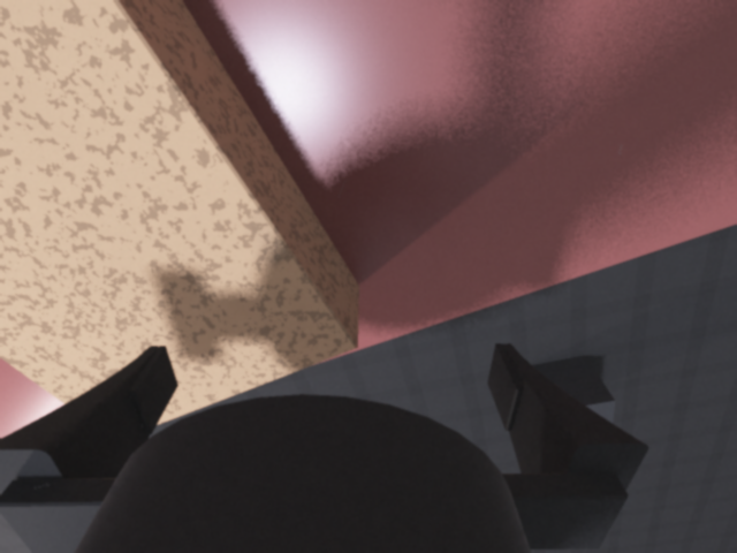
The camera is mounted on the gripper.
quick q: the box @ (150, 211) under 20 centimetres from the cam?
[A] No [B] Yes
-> B
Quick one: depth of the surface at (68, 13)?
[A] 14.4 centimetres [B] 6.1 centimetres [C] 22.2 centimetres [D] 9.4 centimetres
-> D
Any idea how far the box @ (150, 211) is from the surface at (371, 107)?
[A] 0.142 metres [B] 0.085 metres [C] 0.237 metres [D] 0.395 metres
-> B
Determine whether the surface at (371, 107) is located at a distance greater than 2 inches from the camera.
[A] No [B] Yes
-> B
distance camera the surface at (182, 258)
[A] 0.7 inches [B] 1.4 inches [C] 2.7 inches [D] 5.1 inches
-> D
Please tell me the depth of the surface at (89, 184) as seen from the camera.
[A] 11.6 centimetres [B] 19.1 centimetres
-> A
